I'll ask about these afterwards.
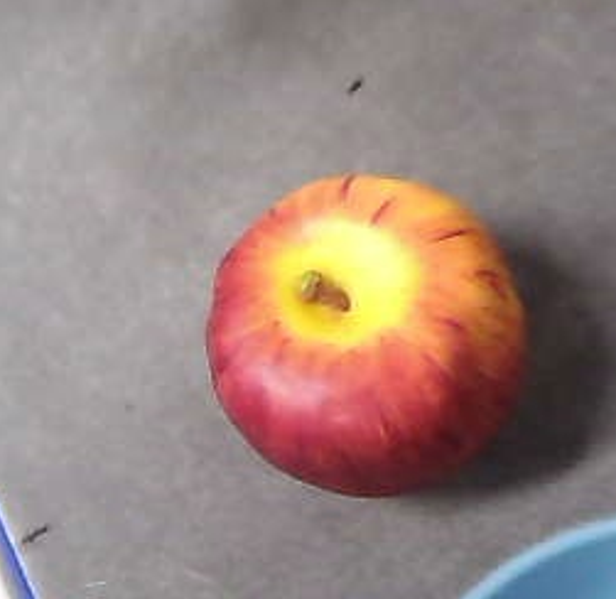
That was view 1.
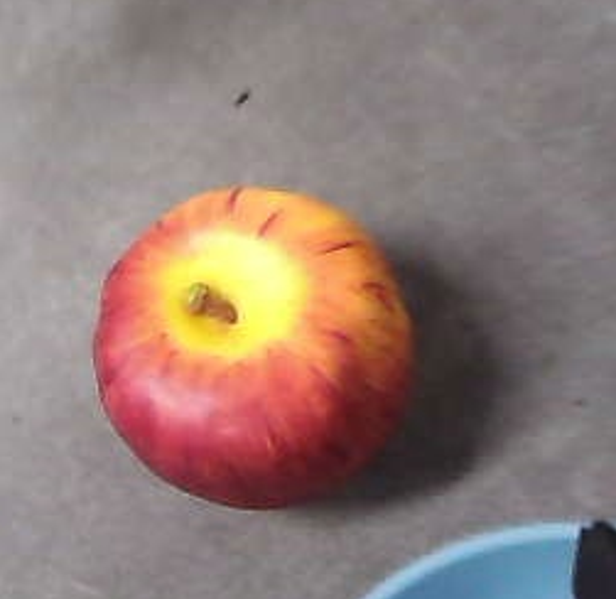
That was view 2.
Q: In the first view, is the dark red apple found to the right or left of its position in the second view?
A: right
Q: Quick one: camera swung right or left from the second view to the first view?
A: left
